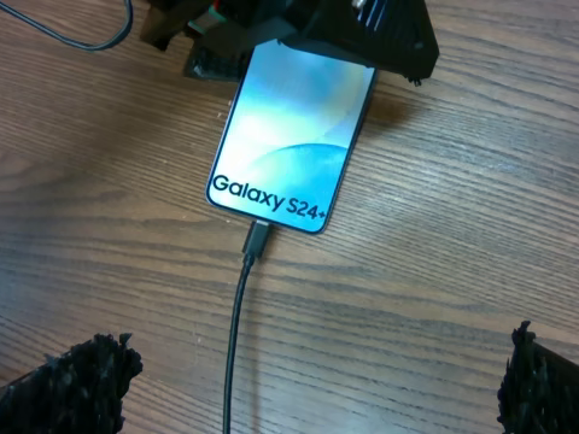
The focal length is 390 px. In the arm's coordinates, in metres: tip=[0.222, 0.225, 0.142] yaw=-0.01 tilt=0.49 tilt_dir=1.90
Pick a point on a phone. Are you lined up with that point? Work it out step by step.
Phone: at (298, 109)
Where the gripper would land: (365, 278)
Offset right in the picture: about -0.039 m
Offset up in the picture: about 0.104 m
Picture right, in the arm's axes = (cos(yaw), sin(yaw)) = (cos(-0.01), sin(-0.01)) = (1.000, -0.010)
Picture up, in the arm's axes = (-sin(yaw), cos(yaw)) = (0.010, 1.000)
Move = offset right * picture right + offset up * picture up = -0.039 * (1.000, -0.010) + 0.104 * (0.010, 1.000) = (-0.038, 0.104) m
Target = tip + move = (0.222, 0.225) + (-0.038, 0.104) = (0.184, 0.329) m
Distance to move = sqrt((-0.038)^2 + 0.104^2) = 0.111 m
Lined up (within 0.02 m)? 0.111 >= 0.02, so no
